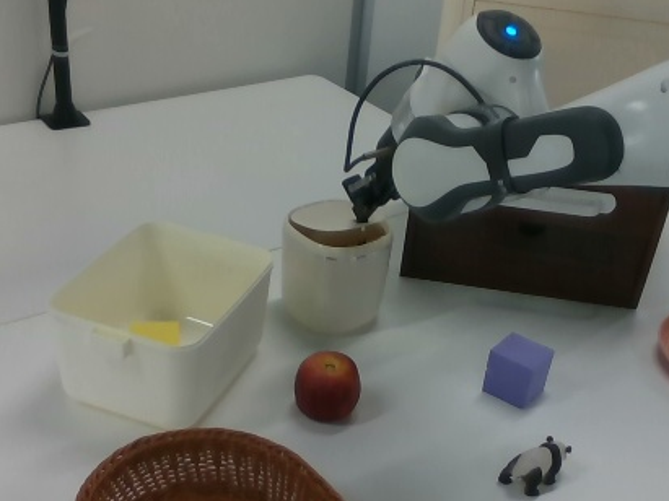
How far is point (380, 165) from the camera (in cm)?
112.4
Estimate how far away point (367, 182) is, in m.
1.146
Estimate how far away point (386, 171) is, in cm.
112.1
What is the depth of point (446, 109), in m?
1.002
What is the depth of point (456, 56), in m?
0.964
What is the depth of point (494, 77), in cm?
95.0
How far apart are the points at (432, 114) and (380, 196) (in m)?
0.174
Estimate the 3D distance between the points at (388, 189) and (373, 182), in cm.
2.5
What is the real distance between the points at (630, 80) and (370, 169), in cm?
40.0
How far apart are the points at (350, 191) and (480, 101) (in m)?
0.221
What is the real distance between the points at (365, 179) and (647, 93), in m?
0.429
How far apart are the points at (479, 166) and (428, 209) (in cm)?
7.9
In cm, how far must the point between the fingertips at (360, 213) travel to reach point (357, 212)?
2.2
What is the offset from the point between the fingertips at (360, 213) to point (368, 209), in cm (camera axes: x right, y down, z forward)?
0.9, -0.3, -3.1
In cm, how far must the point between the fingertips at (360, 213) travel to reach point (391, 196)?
7.0
